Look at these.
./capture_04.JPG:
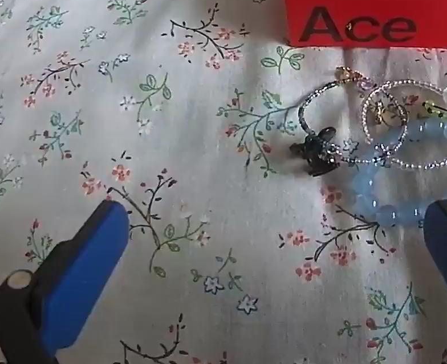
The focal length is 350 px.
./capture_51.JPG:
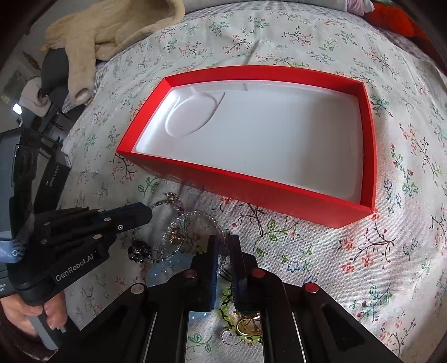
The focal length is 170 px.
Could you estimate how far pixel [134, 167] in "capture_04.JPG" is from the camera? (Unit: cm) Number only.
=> 19.8
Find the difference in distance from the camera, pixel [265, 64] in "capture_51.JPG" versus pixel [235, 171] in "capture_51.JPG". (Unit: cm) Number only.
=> 6.6
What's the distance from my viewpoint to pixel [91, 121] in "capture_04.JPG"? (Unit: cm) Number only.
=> 21.2
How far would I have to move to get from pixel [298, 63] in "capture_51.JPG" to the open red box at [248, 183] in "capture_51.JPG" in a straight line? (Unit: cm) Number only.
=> 20.4
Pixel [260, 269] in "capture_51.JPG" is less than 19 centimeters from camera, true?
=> Yes.
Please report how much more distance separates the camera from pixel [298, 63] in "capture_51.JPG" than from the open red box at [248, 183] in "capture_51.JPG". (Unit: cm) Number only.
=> 7.8
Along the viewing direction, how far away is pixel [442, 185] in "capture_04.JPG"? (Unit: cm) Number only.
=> 15.6
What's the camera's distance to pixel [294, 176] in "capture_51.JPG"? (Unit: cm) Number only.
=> 9.0
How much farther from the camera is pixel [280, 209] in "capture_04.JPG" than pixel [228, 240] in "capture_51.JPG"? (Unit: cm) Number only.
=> 5.3
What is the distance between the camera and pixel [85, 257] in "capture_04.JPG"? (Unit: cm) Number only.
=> 9.0
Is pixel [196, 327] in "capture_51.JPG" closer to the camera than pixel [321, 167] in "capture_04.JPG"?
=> Yes.
